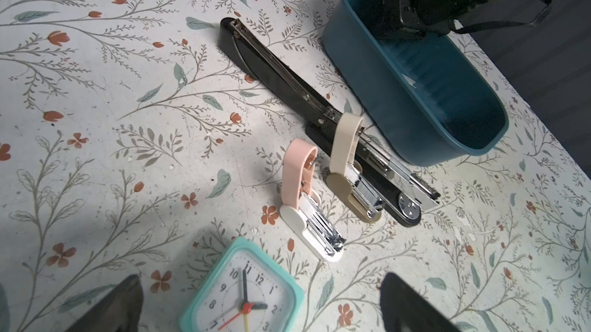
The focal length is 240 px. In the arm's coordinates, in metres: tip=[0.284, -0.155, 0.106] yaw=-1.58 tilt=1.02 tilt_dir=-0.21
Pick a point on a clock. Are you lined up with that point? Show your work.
Clock: at (237, 318)
Spot straight below the gripper: (222, 292)
Gap right in the picture ~ 0.010 m
Gap up in the picture ~ -0.013 m
Picture right, in the arm's axes = (cos(yaw), sin(yaw)) = (cos(-1.58), sin(-1.58)) = (-0.009, -1.000)
Picture up, in the arm's axes = (-sin(yaw), cos(yaw)) = (1.000, -0.009)
Move = gap right * picture right + gap up * picture up = 0.010 * (-0.009, -1.000) + (-0.013) * (1.000, -0.009) = (-0.013, -0.010) m
New position = tip + move = (0.284, -0.155) + (-0.013, -0.010) = (0.271, -0.165) m
Length of the move = sqrt((-0.013)**2 + (-0.010)**2) = 0.016 m
Lined up (within 0.02 m)? 0.016 < 0.02, so yes
